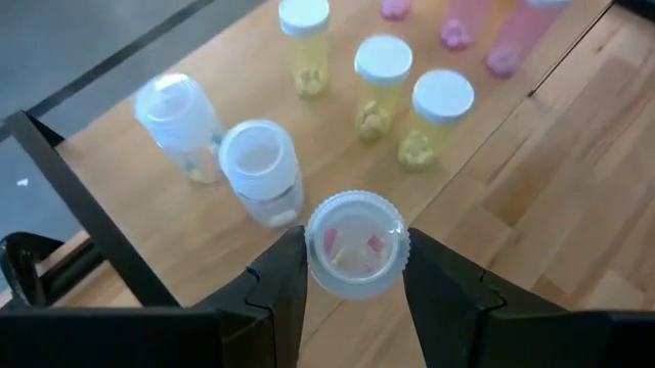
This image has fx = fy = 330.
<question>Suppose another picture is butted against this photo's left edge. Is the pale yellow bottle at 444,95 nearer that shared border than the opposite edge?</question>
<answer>No.</answer>
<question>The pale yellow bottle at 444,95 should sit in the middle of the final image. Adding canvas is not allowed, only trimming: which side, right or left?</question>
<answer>Left.</answer>
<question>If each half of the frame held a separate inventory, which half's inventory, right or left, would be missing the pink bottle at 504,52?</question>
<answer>Left.</answer>
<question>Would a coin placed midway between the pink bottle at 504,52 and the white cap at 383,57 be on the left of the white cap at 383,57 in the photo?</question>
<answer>No.</answer>
